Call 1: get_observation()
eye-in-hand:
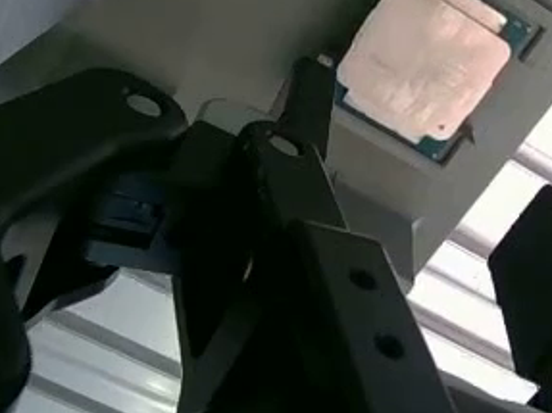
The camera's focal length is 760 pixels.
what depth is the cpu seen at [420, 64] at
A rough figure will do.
23 centimeters
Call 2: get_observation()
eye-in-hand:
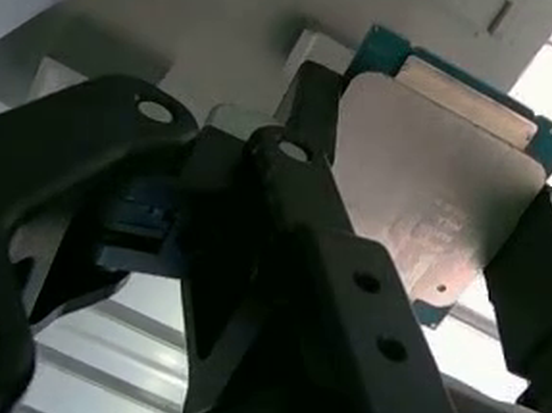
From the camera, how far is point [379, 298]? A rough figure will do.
8 centimeters
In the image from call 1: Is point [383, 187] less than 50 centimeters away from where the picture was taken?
Yes
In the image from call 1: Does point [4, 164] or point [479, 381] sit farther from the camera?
Point [479, 381]
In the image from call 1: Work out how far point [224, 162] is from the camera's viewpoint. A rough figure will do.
11 centimeters
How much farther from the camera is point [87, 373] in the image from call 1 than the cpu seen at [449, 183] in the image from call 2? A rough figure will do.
20 centimeters
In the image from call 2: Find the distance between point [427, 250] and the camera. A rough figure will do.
15 centimeters
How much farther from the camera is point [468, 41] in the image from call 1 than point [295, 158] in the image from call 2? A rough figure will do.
11 centimeters
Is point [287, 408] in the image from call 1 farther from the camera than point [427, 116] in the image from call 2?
No
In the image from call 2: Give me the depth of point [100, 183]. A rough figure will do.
10 centimeters
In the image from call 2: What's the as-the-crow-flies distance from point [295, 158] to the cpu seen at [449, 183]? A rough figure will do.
4 centimeters
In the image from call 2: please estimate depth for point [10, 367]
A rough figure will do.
7 centimeters
